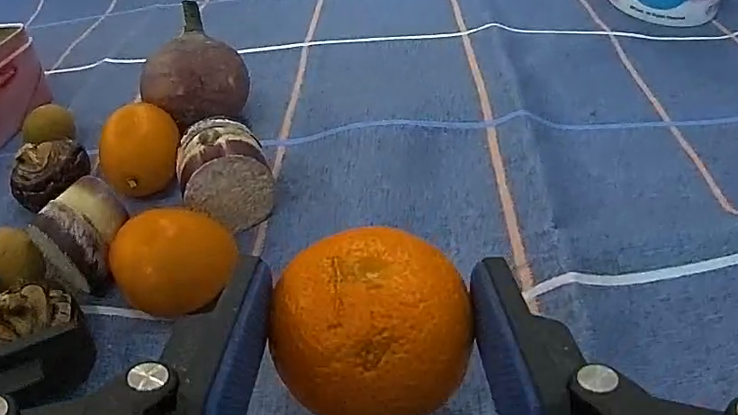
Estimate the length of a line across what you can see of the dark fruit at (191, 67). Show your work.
Physical span ≈ 4.5 cm
Edge pixels: (162, 46), (244, 107)
Apparent span = √((244 - 162)² + (107 - 46)²) = 102 px
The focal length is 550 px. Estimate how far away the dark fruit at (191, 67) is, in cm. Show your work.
Depth = focal length × physical span / apparent span = 550 × 4.5 / 102 = 24.3 cm
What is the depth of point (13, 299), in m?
0.137
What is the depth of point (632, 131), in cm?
22.2
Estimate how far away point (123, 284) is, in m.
0.154
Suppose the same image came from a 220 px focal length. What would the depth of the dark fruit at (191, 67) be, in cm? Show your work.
Depth = focal length × physical span / apparent span = 220 × 4.5 / 102 = 9.7 cm
